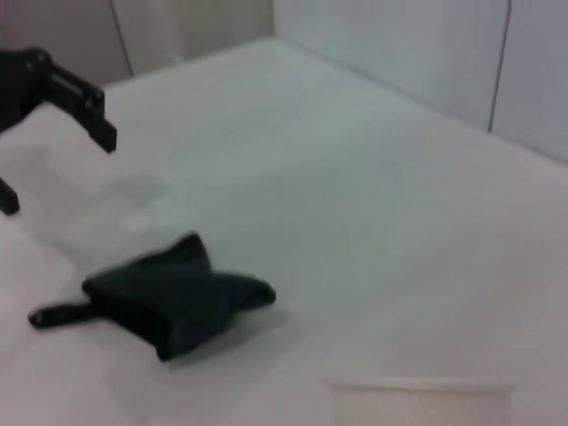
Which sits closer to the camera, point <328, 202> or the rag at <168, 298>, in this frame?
rag at <168, 298>
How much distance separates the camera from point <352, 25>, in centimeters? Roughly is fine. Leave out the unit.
62
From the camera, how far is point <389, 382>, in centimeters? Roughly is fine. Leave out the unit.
31
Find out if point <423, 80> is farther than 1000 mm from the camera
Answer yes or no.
No.
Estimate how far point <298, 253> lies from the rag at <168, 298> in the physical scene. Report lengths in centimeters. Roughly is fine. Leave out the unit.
11
